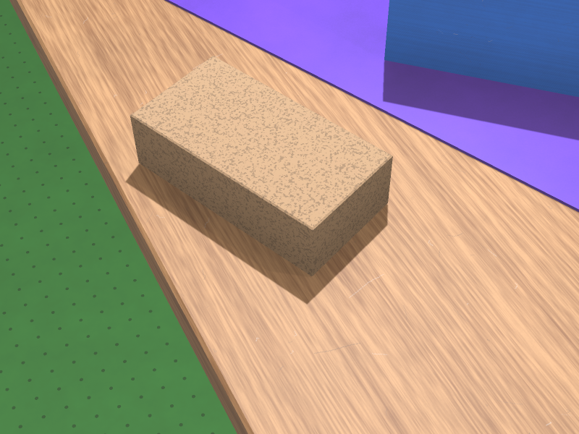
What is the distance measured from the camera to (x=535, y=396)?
424 millimetres

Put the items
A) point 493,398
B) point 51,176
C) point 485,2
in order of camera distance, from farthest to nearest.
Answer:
point 51,176 → point 485,2 → point 493,398

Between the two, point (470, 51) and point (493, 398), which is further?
point (470, 51)

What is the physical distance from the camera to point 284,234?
462mm

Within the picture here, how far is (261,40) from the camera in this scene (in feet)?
1.941

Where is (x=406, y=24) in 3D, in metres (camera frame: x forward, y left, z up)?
(0.553, -0.069, 0.114)

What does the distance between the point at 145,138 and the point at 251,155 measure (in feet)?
0.211

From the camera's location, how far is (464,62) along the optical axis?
22.08 inches

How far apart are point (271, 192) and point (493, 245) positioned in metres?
0.119

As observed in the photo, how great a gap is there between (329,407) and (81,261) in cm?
108.5

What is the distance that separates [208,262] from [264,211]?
0.041m

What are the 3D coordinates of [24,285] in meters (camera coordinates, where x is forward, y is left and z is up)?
(1.423, 0.401, -0.104)

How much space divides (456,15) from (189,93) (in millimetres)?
161

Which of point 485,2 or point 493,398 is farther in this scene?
point 485,2

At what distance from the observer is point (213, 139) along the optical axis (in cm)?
48.2

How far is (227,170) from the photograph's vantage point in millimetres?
468

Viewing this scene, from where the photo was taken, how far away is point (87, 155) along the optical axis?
1.604 meters

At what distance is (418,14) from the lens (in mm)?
545

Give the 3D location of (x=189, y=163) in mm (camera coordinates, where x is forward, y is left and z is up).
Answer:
(484, 52, 28)

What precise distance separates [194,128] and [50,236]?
1053 millimetres

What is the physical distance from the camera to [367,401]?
0.424 metres

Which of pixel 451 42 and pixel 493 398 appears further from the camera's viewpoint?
pixel 451 42

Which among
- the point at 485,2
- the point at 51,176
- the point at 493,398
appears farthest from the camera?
the point at 51,176
